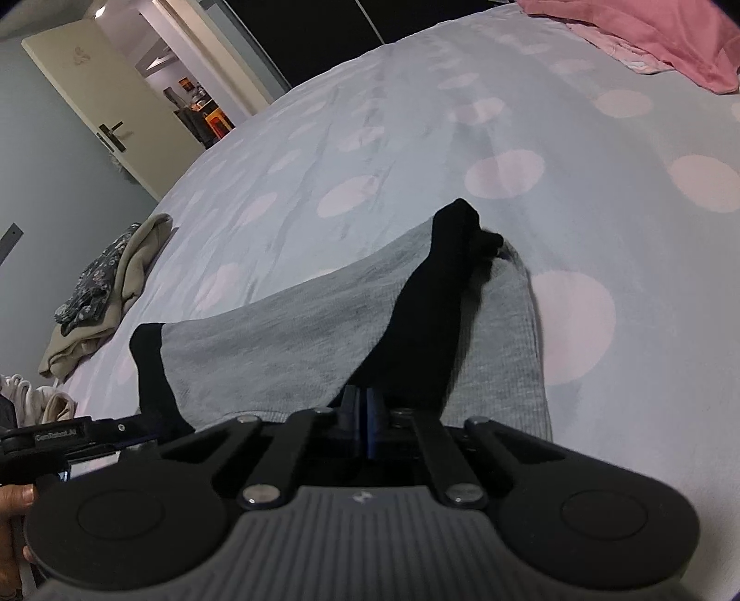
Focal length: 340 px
3D dist the spot at pixel (483, 128) to the spot at pixel (204, 317) = 36.1 centimetres
the spot at pixel (502, 390) z-depth = 14.1 centimetres
the spot at pixel (426, 291) distance from lens = 16.4 centimetres
the spot at pixel (163, 211) vs the spot at pixel (124, 78) closest = the spot at pixel (163, 211)
the spot at pixel (427, 346) distance to camera = 15.3 centimetres
the spot at pixel (204, 317) camera distance = 35.0 centimetres
